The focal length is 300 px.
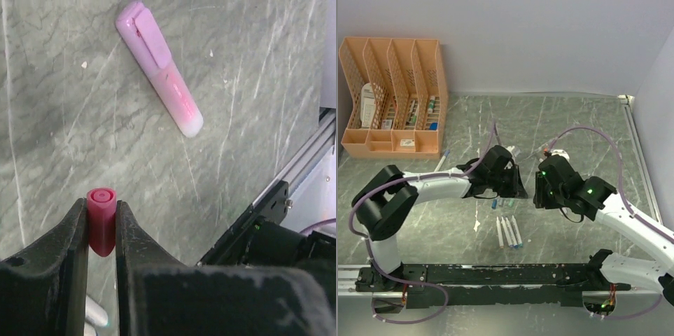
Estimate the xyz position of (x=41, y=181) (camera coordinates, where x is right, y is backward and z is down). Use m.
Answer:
(-0.080, -0.180, 0.009)

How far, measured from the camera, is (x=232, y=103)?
0.32 metres

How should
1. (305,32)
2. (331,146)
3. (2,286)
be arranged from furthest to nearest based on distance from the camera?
(331,146) → (305,32) → (2,286)

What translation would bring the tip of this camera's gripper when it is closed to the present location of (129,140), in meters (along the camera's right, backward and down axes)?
(0.001, -0.083, -0.039)

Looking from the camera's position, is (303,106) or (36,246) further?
(303,106)

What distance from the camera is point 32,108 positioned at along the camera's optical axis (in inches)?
6.49

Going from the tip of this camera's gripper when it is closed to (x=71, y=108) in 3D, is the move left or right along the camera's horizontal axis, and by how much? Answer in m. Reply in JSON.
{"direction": "left", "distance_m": 0.030}

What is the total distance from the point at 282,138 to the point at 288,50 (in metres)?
0.12

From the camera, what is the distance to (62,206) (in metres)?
0.20

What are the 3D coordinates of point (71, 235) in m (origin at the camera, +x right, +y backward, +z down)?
(-0.031, -0.092, 0.021)

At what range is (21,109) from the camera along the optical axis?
0.16 metres

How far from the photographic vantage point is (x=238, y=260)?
1.342ft

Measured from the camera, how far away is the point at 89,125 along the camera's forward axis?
198 mm

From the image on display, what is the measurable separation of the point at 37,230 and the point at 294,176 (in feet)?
1.39

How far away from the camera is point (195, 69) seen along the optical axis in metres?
0.27

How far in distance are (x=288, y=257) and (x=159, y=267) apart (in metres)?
0.38

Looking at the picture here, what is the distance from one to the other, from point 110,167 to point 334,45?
0.45 metres

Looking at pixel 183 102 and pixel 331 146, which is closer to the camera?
pixel 183 102

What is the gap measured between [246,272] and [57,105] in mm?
167

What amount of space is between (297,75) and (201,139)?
0.20 metres

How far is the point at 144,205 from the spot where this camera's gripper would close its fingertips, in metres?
0.12

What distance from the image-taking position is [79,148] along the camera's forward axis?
0.20 meters

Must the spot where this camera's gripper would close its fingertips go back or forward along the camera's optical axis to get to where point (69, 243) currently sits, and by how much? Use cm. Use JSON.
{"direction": "back", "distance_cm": 6.0}

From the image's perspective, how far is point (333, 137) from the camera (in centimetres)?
59.9

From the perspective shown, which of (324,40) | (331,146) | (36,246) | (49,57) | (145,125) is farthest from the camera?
(331,146)

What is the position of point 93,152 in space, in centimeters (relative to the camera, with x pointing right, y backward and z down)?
(-5.2, -20.6, -1.1)

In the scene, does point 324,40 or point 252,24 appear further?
point 324,40
